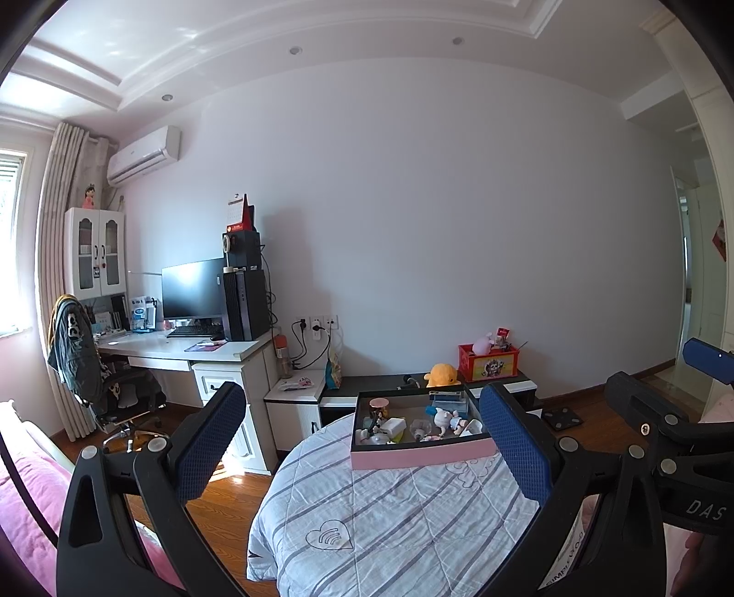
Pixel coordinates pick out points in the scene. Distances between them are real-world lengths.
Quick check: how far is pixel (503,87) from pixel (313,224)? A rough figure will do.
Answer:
180 centimetres
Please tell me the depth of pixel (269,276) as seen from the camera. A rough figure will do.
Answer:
172 centimetres
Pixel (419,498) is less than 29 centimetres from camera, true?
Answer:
no
